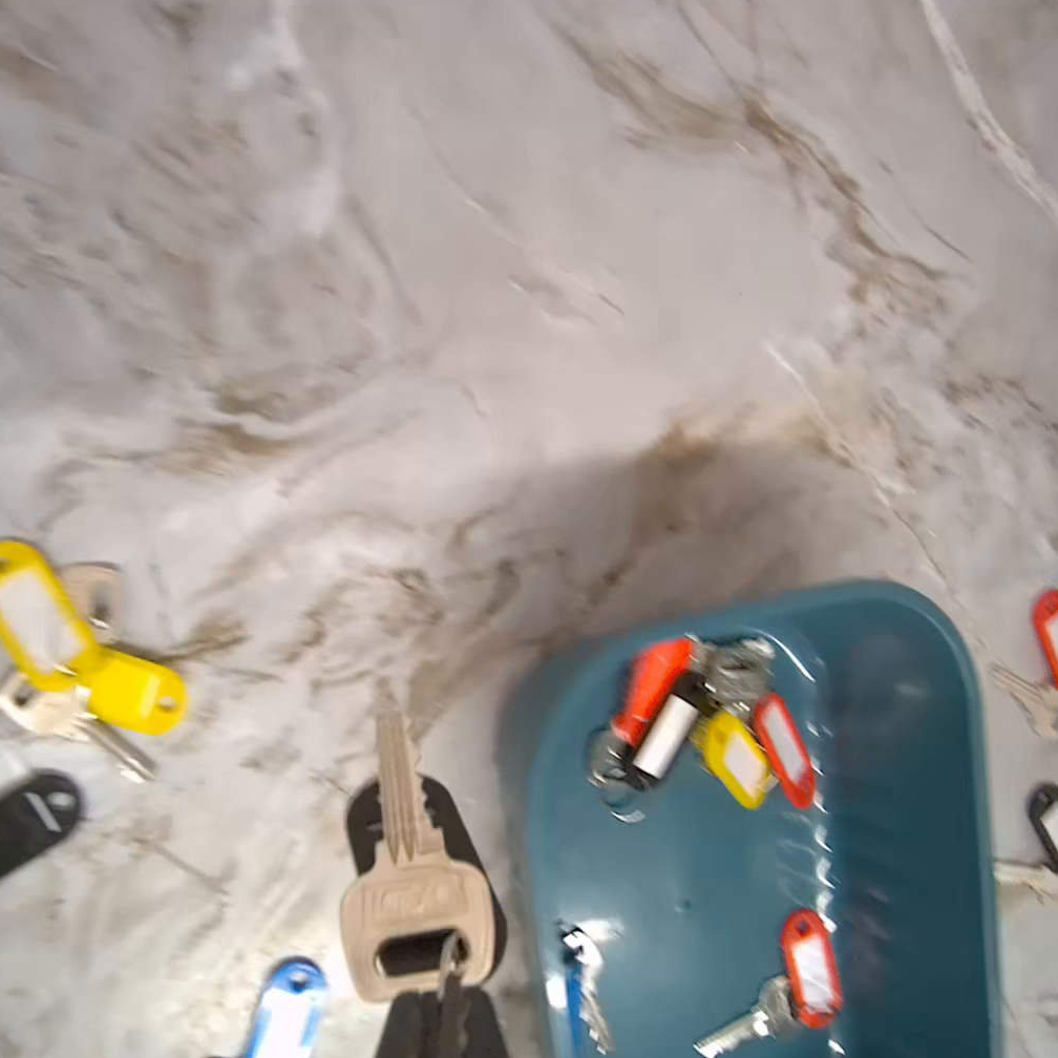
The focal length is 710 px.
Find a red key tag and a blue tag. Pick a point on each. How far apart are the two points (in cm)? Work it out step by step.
Red key tag: at (775, 725), depth ≈ 28.3 cm
Blue tag: at (292, 997), depth ≈ 25.1 cm
Offset across the image ≈ 20.5 cm
Depth offset = 28.3 - 25.1 = 3.2 cm
Straight-line distance = √(offset across the image² + depth offset²) = √(20.5² + 3.2²) = 20.7 cm
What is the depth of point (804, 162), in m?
0.28
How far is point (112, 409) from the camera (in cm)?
22.5
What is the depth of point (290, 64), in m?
0.23
